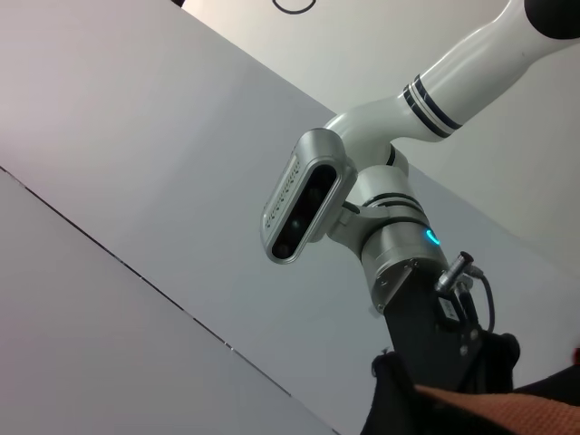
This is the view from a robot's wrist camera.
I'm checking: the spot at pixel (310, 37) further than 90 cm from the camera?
yes
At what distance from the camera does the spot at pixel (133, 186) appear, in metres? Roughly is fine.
0.81 m
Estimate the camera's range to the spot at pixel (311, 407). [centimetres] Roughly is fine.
78 cm
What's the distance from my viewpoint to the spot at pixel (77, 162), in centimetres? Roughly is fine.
82 cm
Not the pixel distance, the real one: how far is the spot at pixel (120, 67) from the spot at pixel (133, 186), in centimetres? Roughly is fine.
18 cm
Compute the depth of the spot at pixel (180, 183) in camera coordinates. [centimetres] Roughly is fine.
81 cm
